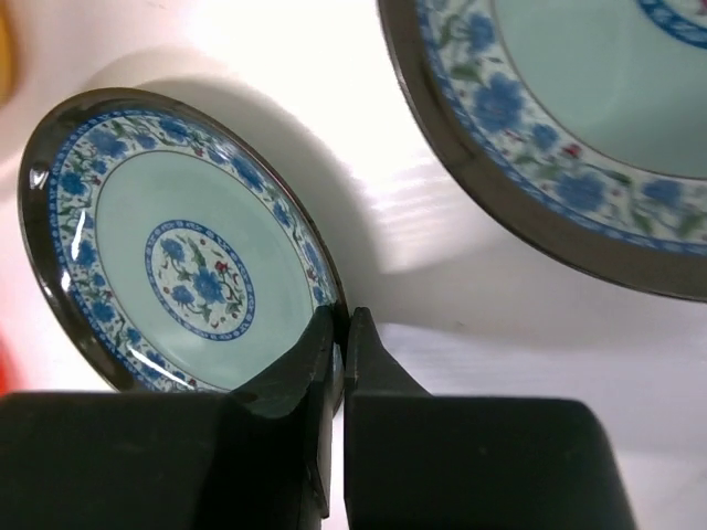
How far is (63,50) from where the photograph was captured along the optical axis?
152mm

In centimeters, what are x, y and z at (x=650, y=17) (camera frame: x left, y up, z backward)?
(-6.0, 5.1, -8.9)

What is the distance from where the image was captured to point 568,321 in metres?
0.125

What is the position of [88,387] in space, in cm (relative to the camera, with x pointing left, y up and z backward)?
(15.7, -7.2, -24.6)

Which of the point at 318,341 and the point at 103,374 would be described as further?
the point at 103,374

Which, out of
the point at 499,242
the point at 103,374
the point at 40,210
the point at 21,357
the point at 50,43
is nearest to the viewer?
the point at 499,242

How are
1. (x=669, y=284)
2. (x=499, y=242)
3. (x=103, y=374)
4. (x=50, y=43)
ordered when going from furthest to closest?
1. (x=103, y=374)
2. (x=50, y=43)
3. (x=499, y=242)
4. (x=669, y=284)

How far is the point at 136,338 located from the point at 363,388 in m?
0.159

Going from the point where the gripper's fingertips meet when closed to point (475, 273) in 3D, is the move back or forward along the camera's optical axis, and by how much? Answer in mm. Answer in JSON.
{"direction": "back", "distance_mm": 19}

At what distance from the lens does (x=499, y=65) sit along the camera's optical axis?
10.1 cm

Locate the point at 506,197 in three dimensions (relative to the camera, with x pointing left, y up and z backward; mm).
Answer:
(-35, 16, -104)

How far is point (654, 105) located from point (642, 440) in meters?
0.100

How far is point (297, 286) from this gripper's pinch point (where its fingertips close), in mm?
21

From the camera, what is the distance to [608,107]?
0.320 feet

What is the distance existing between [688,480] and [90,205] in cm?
23.2

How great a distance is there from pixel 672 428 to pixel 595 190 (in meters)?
0.080

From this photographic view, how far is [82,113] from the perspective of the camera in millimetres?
145

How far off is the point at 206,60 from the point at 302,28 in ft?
0.115

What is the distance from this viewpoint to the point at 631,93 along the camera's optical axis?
3.75 inches

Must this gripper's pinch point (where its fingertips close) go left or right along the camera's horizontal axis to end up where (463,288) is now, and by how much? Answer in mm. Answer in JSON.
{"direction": "right", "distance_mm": 37}

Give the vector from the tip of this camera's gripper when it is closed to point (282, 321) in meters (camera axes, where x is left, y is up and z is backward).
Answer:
(0.025, -0.004, -0.016)

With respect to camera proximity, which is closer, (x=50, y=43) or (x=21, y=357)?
(x=50, y=43)

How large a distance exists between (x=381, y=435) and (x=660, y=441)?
0.140m

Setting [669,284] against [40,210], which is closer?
[669,284]

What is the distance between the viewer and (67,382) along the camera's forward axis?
252mm

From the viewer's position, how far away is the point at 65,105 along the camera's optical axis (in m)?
0.145

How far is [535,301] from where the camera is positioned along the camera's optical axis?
0.415 ft
